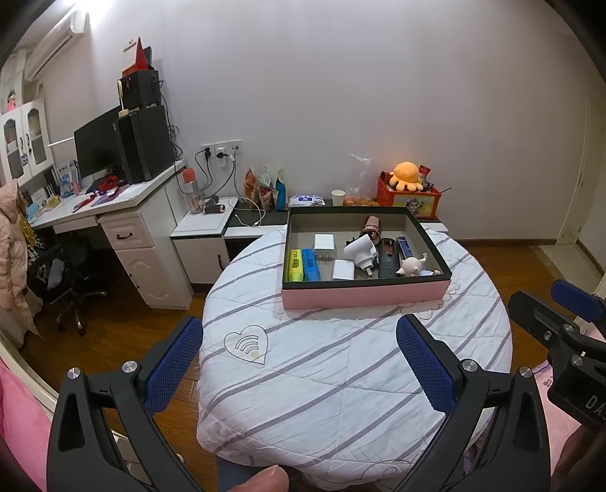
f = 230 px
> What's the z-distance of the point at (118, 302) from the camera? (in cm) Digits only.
126.2
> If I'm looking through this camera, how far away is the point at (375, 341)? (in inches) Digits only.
12.1
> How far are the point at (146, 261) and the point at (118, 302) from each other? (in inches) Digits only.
25.8
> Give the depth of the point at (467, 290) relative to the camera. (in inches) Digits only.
14.1
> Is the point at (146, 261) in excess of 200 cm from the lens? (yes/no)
no
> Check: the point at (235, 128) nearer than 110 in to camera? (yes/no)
yes
